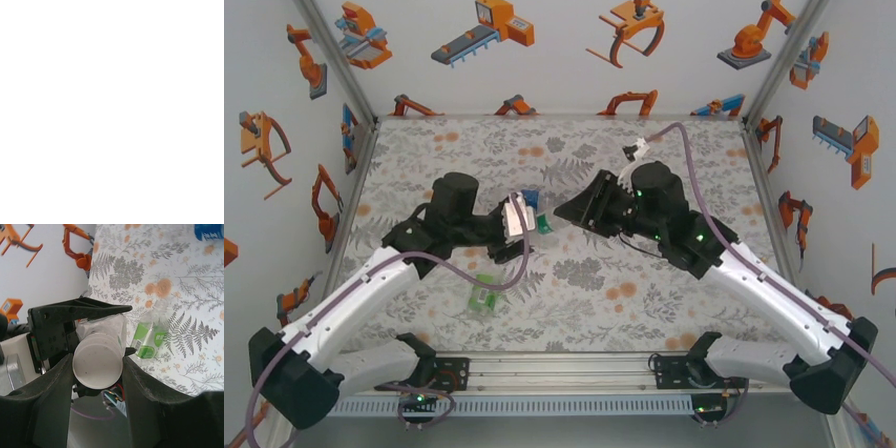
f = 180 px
How much more forward travel do the fingers need to be level with the slim bottle seen at (x=149, y=338)? Reply in plain English. It's 184 millimeters.
Is the gripper more to the left than the slim bottle seen at (x=149, y=338) is? Return a boolean. true
Tell me how far the end effector's fingertips are from the cap seen at (x=97, y=364). Reply in plain English. It measures 6 millimeters.
